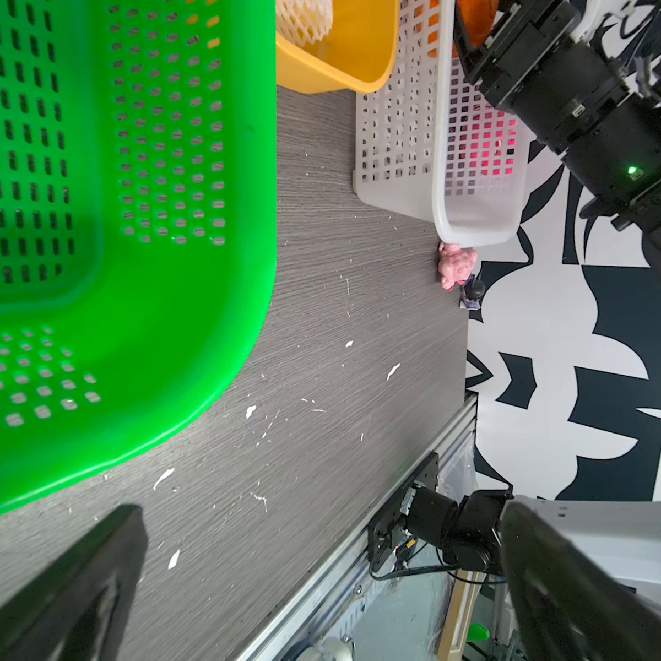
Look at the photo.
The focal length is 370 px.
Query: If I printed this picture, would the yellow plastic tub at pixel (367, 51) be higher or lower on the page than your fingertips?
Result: higher
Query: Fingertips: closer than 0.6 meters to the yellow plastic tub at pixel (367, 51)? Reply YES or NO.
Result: YES
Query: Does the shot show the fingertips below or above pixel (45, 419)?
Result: below
